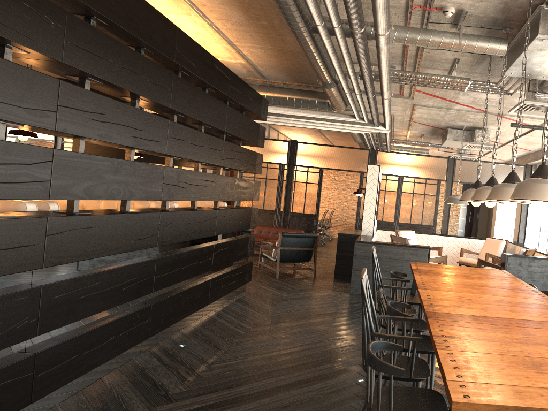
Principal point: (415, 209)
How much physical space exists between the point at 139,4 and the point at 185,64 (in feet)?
2.50

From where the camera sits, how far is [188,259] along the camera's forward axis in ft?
14.2

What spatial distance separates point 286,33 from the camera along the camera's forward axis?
4600 mm

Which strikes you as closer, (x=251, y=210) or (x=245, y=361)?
(x=245, y=361)

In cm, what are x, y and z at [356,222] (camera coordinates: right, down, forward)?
(-159, 35, 1208)

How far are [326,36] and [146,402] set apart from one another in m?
2.91

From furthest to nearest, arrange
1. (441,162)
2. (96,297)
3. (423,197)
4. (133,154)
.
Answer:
(423,197) > (441,162) > (133,154) > (96,297)

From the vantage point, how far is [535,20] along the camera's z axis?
355 cm

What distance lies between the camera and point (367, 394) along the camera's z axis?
7.26 ft

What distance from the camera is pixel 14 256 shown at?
90.6 inches

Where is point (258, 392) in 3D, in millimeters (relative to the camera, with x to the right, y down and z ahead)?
(-1139, 1325, 3241)

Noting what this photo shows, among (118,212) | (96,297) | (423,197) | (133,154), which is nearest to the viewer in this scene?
(96,297)

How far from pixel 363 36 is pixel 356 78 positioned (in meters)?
1.36

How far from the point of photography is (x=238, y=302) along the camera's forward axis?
5.70m

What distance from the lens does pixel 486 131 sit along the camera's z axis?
871cm

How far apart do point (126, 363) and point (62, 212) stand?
1380mm

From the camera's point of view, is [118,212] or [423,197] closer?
[118,212]

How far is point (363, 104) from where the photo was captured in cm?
597

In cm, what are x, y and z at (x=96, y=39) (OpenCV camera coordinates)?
(-197, -105, 274)

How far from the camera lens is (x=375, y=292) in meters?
4.12

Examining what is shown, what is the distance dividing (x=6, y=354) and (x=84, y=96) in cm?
150

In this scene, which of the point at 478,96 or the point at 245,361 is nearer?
the point at 245,361

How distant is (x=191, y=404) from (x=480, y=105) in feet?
18.1
